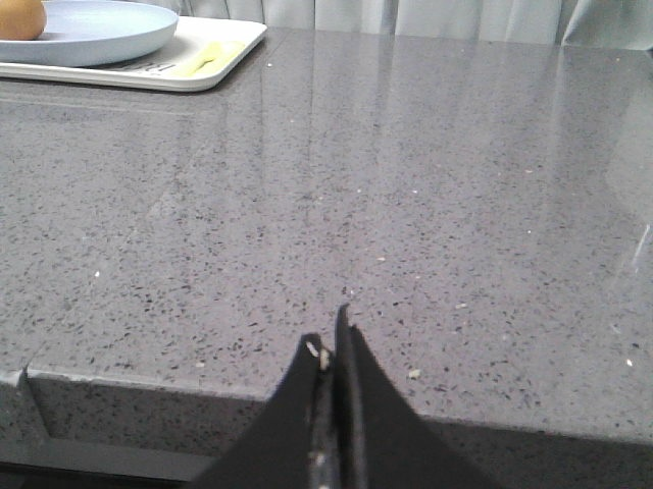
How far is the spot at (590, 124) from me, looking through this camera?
The depth is 422 millimeters.
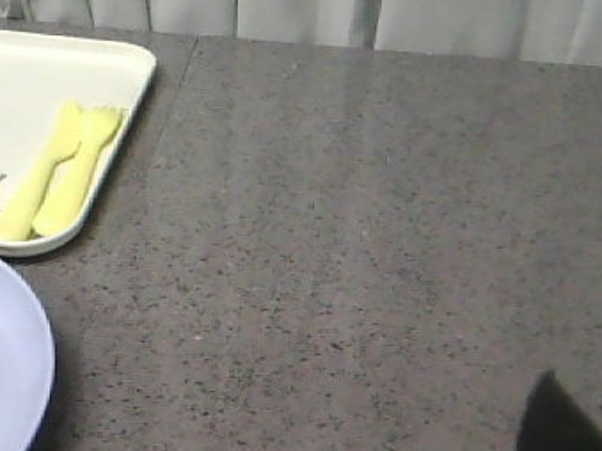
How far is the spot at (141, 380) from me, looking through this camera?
The depth is 395 millimeters.
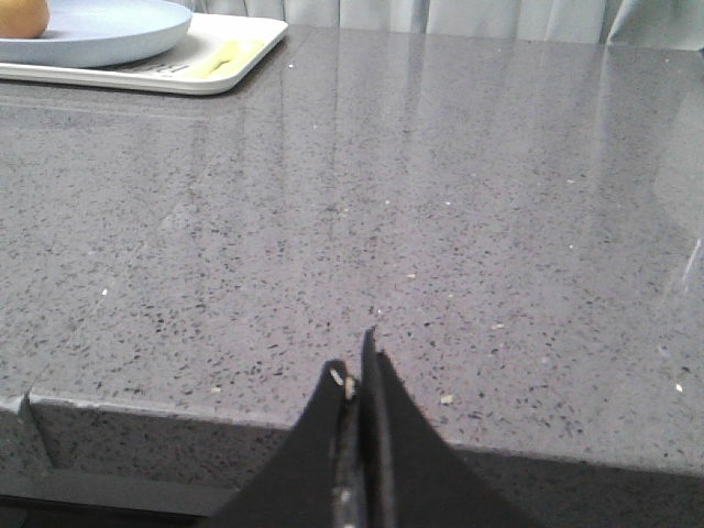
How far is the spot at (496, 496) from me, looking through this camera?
The depth is 67 millimeters.
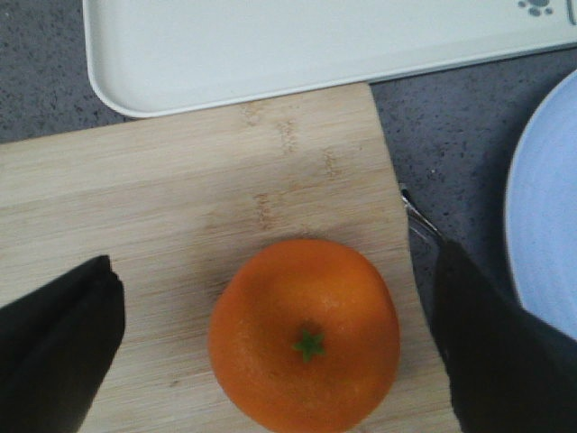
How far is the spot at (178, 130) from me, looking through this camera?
The depth is 233 millimeters.
